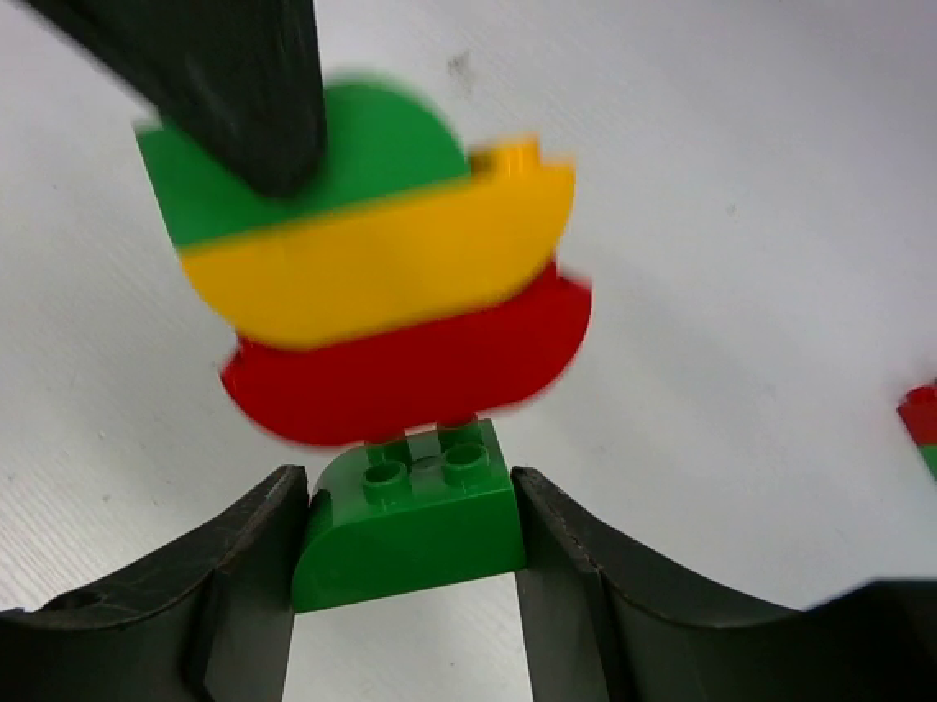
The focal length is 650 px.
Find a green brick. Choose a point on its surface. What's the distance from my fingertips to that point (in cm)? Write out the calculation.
Where the fingertips would meet: pixel (406, 481), depth ≈ 14.9 cm
Green brick: pixel (409, 515), depth ≈ 12.2 cm
Ahead = object depth - fingertip depth = 12.2 - 14.9 = -2.7 cm
Right of the fingertips ≈ 0.1 cm
Down from the fingertips ≈ 0.3 cm
Straight-line distance = sqrt(ahead^2 + right^2 + down^2) = sqrt((-2.7)^2 + 0.1^2 + 0.3^2) = 2.7 cm
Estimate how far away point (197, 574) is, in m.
0.085
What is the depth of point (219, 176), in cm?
9.9
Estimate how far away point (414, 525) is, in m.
0.123
